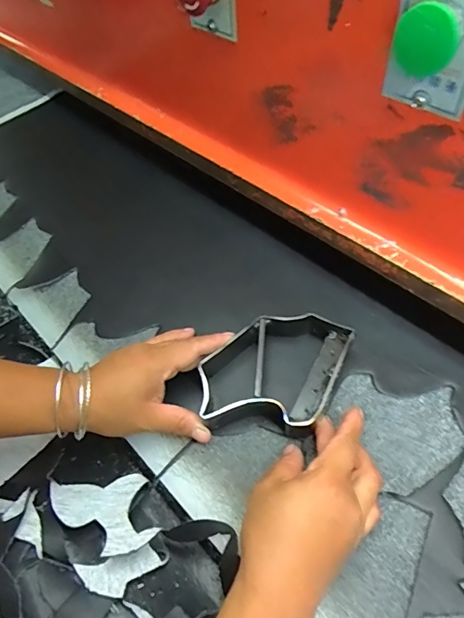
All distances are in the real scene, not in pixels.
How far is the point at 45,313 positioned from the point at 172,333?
15.1 centimetres

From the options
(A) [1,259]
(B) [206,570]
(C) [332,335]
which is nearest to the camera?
(B) [206,570]

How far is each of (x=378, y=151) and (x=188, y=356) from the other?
23.3 centimetres

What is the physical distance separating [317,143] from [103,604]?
429 millimetres

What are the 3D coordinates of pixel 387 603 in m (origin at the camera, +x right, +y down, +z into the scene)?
(0.109, 0.207, 0.300)

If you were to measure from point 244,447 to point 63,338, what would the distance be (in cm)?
21.8

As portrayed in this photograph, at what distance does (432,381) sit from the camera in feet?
1.281

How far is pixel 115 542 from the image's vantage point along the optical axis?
0.340 m

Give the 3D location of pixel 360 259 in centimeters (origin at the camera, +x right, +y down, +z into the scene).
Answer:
(12.4, -4.8, 41.2)

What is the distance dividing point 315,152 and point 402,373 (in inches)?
8.77

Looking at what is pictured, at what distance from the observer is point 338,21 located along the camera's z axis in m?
0.307

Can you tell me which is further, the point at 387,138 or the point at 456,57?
the point at 387,138

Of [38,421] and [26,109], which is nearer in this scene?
[38,421]

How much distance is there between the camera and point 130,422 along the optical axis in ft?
1.167

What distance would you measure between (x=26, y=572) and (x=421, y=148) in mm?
449

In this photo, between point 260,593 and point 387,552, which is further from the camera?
point 387,552

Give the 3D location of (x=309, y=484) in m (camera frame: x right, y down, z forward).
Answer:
(0.052, 0.117, 0.284)

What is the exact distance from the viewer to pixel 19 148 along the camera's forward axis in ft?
2.158

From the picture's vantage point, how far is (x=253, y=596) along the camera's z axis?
0.255 metres

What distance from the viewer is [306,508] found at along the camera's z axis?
0.275m

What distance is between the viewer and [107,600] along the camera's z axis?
0.334 m

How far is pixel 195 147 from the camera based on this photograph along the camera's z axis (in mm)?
517

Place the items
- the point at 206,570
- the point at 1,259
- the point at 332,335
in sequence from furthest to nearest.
1. the point at 1,259
2. the point at 332,335
3. the point at 206,570
